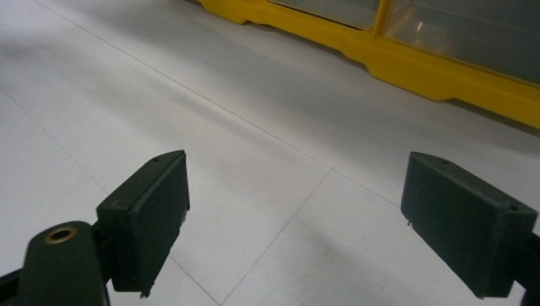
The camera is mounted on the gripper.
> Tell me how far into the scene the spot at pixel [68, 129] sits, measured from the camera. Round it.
20 cm or so.
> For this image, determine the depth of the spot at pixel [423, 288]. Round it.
That's 12 cm.
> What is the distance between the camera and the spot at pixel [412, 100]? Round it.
Maybe 20 cm.
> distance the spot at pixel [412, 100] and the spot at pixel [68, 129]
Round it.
The distance is about 25 cm.
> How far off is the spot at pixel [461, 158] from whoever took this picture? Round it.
Around 17 cm.
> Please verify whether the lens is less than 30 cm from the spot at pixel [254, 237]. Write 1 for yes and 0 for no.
1
